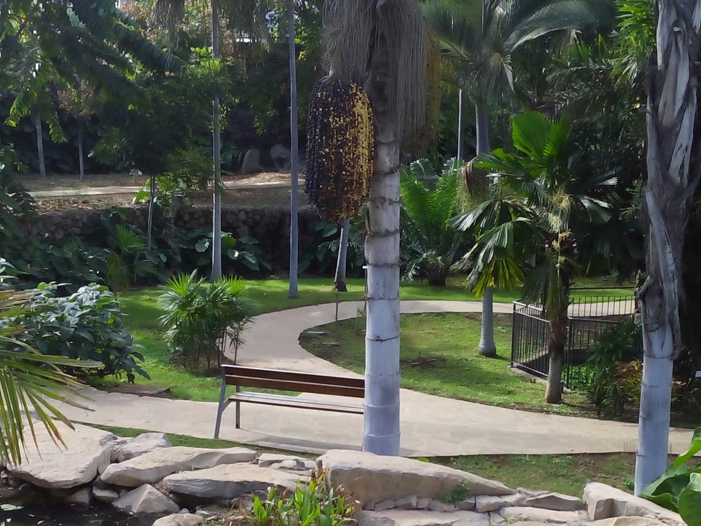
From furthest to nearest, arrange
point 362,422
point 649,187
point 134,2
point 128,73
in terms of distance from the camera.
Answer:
point 134,2
point 128,73
point 362,422
point 649,187

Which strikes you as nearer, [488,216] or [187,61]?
[488,216]

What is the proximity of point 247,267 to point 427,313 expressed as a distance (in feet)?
21.3

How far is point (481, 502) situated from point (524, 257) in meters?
4.42

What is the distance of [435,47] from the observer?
860 centimetres

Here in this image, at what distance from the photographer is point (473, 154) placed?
102 ft

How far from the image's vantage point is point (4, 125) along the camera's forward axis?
88.3 ft

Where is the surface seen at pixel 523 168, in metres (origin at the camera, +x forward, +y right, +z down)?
(11.97, 1.83, -0.98)

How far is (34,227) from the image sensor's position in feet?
73.3

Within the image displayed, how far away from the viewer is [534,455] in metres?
9.54

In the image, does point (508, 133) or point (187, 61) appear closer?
point (187, 61)

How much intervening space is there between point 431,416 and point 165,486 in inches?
149

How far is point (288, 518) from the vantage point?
701 cm

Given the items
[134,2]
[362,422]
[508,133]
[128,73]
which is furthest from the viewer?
[508,133]

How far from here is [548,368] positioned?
13417 mm

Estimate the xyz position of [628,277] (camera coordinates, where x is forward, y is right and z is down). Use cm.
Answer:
(1271, 315, 18)

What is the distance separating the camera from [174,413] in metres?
10.8

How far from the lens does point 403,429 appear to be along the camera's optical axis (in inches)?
406

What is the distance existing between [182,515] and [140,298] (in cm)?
1280

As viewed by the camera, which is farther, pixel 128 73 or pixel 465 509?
pixel 128 73

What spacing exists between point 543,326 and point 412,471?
775cm

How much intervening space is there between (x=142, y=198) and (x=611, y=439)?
15.3m

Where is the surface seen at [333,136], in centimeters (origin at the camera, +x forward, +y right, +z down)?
(814, -13, -90)
